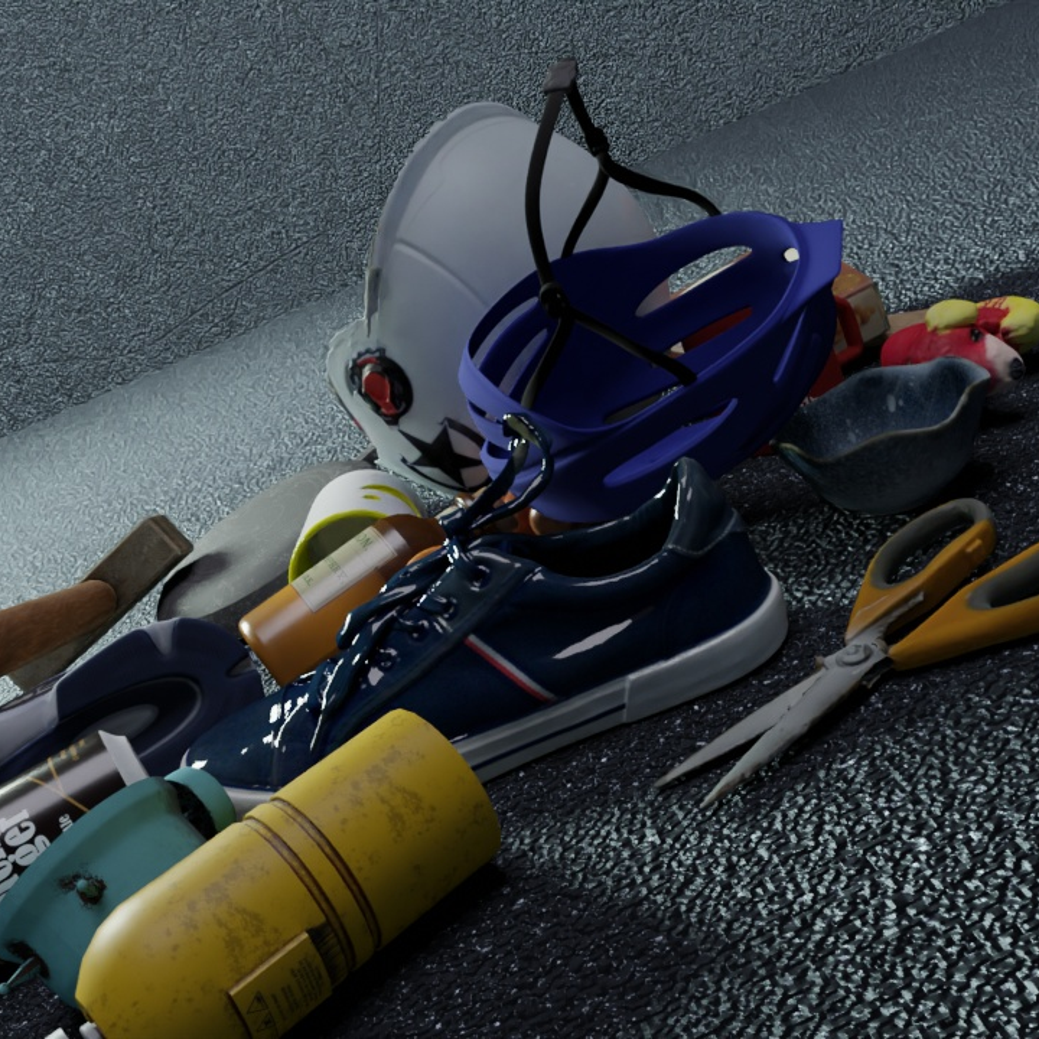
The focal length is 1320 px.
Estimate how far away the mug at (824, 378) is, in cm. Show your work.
Opposite edges: (681, 346), (861, 322)
Physical size ≈ 11.5 cm
Size in pixels = √((861 − 681)² + (346 − 322)²) = 182 px
Distance from the camera = focal length × physical size / size in pixels = 1320 × 11.5 / 182 = 83.4 cm
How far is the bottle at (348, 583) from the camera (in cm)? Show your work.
Opposite edges: (257, 658), (440, 528)
Physical size ≈ 12.3 cm
Size in pixels = √((440 − 257)² + (658 − 528)²) = 224 px
Distance from the camera = focal length × physical size / size in pixels = 1320 × 12.3 / 224 = 72.5 cm
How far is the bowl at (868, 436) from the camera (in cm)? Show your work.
Opposite edges: (774, 439), (977, 439)
Physical size ≈ 10.3 cm
Size in pixels = 977 − 774 = 203 px
Distance from the camera = focal length × physical size / size in pixels = 1320 × 10.3 / 203 = 67.0 cm
